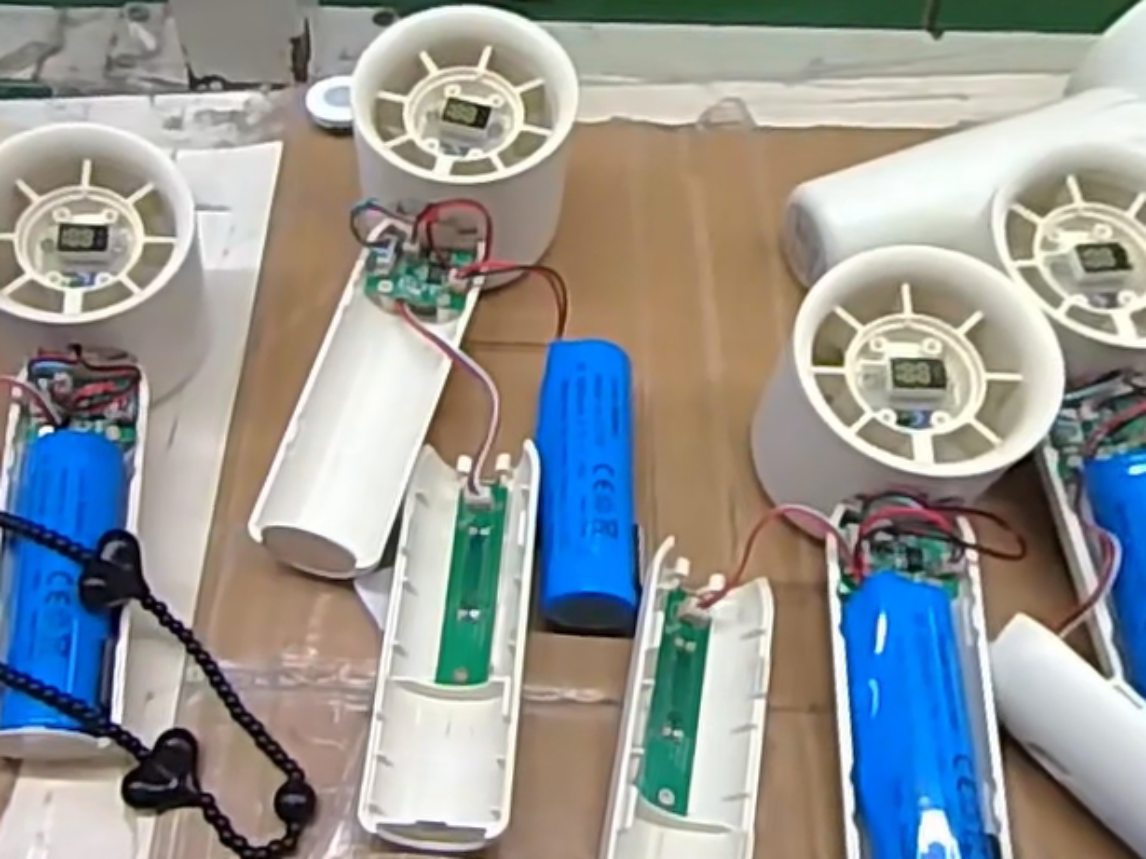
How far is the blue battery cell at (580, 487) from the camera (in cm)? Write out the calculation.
Endpoints: (583, 338), (589, 634)
True size ≈ 7.4 cm
Size in pixels = √((589 - 583)² + (634 - 338)²) = 296 px
Focal length ≈ 1160 px
Depth = focal length × true size / size in pixels = 1160 × 7.4 / 296 = 29.0 cm
